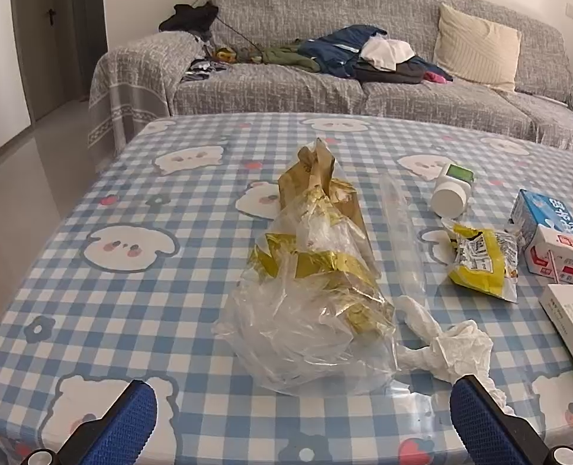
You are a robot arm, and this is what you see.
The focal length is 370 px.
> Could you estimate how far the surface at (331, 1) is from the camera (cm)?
144.9 cm
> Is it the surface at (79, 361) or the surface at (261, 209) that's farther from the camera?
the surface at (261, 209)
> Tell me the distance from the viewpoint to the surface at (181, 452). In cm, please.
17.4 cm
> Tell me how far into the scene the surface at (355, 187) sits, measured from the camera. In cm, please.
42.2 cm
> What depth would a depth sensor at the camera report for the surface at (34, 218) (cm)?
136.0 cm
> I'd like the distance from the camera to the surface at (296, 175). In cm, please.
35.7 cm
